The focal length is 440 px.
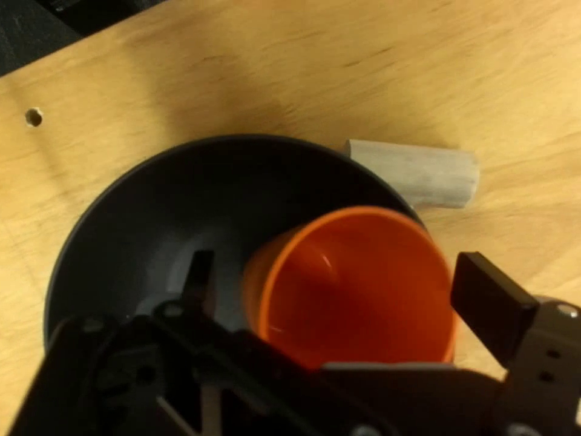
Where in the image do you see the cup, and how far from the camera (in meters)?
(361, 284), 0.226 meters

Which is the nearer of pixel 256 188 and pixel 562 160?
pixel 256 188

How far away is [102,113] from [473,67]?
198 mm

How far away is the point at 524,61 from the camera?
244 millimetres

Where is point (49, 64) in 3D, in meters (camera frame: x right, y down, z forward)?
(-0.127, -0.081, 0.226)

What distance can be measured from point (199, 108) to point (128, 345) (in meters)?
0.157

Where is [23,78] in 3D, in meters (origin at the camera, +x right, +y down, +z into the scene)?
(-0.142, -0.074, 0.226)

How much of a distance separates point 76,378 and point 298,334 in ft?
0.546

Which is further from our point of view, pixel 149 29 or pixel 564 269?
pixel 564 269

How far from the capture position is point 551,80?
0.246 metres

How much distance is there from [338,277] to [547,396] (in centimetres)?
16.0

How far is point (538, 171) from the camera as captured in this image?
25.2 cm

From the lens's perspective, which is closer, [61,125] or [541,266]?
[61,125]

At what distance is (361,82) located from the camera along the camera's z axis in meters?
0.239

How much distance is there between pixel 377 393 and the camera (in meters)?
0.089

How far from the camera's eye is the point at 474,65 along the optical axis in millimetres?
242

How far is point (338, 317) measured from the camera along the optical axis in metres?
0.236

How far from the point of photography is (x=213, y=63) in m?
0.232
